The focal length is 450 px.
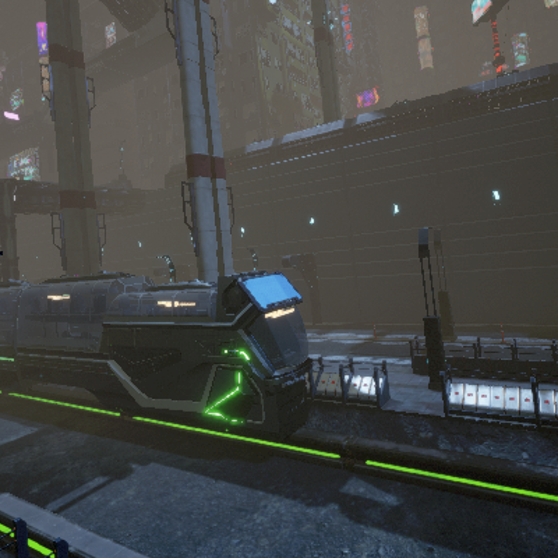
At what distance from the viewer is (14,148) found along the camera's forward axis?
58526mm

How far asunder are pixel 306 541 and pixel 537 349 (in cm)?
1473

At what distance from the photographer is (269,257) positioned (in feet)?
111

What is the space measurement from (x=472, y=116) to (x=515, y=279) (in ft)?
31.8

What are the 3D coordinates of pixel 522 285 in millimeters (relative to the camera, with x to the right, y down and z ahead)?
(13378, 154, 25771)

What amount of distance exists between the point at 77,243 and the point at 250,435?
55.5ft

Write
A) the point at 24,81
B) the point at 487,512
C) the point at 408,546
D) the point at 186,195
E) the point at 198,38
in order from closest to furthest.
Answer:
the point at 408,546
the point at 487,512
the point at 198,38
the point at 186,195
the point at 24,81

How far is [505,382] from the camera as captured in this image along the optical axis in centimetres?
1657

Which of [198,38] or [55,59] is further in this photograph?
[55,59]

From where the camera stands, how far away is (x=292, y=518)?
11.5 meters

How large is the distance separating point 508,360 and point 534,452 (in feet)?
15.1

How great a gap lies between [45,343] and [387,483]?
14.6 metres

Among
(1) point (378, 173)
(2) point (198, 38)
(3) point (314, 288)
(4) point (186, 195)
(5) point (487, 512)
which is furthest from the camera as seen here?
(4) point (186, 195)

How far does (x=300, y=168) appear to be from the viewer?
31727mm

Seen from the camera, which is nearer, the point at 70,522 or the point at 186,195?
the point at 70,522

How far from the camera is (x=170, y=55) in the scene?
1670 inches

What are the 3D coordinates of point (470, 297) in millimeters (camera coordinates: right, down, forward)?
(11164, 907, 27236)

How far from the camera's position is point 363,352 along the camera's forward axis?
22726 millimetres

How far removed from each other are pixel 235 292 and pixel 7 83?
267ft

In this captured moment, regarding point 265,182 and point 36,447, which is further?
point 265,182

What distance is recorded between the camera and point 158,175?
176ft

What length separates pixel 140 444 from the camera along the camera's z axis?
16.6m

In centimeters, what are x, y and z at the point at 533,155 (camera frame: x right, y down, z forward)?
(1375, -684, 2448)
